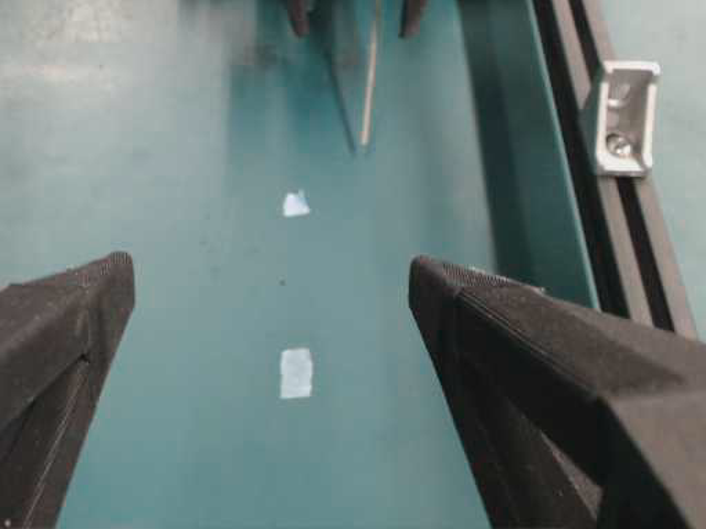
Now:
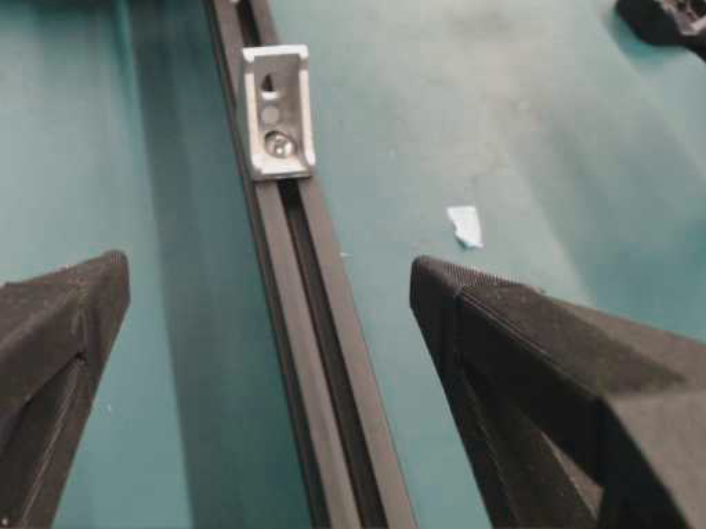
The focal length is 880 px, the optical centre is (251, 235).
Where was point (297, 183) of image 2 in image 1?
[633, 181]
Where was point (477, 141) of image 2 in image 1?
out of view
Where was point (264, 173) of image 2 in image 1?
[606, 169]
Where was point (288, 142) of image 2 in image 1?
[627, 145]
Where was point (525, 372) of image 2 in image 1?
on the gripper
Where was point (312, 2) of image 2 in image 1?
[626, 16]
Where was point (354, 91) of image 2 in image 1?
[664, 103]
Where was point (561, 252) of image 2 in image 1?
out of view
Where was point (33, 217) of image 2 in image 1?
[383, 182]
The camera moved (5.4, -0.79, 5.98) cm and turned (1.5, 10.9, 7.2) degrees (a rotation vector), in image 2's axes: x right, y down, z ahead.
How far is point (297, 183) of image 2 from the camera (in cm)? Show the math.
Same point in image 1: (633, 181)
Lens distortion: small
Corrected for the turn = (633, 181) rotated by (-1.5, -10.9, -7.2) degrees = (439, 172)
Parallax in x = 439 - 297 = 142 px
Pixels from centre = 439 - 251 = 188 px
Depth = (focal length · move right - pixels from centre · move ahead) / parallax = (880 · 5.4 - 188 · 5.98) / 142 = (4752 - 1124.24) / 142 = 3627.76 / 142 = 25.5 cm
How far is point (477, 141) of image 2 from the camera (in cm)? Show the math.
Same point in image 1: out of view, so can't triangulate
Depth by eye ≈ 32.4 cm
